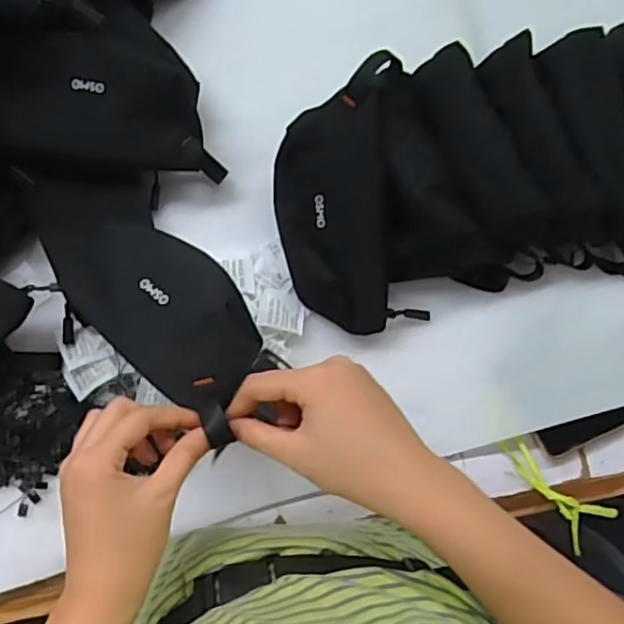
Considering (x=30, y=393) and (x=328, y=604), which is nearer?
(x=328, y=604)

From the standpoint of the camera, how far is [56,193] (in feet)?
1.75

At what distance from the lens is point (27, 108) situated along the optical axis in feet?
1.65

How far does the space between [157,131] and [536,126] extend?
311 millimetres

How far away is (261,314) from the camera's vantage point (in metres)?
0.53

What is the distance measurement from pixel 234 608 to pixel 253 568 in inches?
1.94

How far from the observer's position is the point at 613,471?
533 mm

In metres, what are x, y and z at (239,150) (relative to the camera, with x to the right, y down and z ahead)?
(-0.067, -0.150, 0.572)

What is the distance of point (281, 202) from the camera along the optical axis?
0.52 meters

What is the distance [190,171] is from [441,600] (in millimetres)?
390

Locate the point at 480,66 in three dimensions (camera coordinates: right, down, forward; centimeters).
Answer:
(14.4, -21.0, 53.3)

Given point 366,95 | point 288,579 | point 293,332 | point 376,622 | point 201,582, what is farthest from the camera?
point 293,332

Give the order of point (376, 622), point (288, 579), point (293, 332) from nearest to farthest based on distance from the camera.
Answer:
point (376, 622)
point (288, 579)
point (293, 332)

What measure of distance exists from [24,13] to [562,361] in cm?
52.1

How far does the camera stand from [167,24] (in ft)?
1.93

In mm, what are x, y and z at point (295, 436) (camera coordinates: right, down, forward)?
(-10, 72, 353)

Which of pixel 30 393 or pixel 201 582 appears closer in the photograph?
pixel 201 582

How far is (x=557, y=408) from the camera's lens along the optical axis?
52.5 centimetres

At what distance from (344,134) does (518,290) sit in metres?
0.20

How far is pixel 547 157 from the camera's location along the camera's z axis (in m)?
0.48

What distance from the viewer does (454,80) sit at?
51.4 centimetres

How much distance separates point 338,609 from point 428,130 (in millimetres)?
370

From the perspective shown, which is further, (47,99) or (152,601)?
(47,99)
